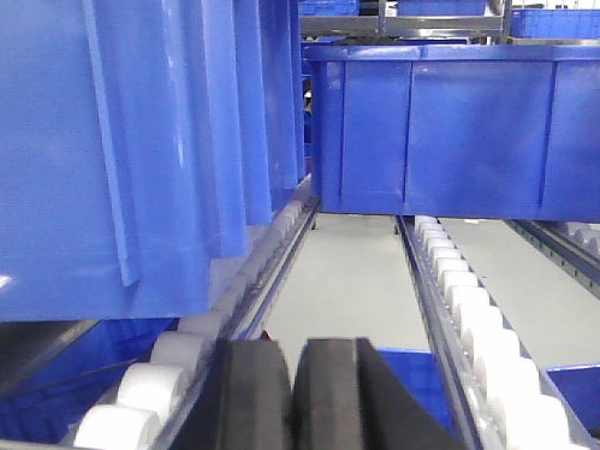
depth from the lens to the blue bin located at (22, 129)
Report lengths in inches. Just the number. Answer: 8.6
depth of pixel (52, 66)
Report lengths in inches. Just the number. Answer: 8.4
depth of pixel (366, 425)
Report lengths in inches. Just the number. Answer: 3.3
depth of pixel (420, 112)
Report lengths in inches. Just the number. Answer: 23.5
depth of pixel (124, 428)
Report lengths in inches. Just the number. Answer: 9.1
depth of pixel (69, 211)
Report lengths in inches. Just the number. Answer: 8.9
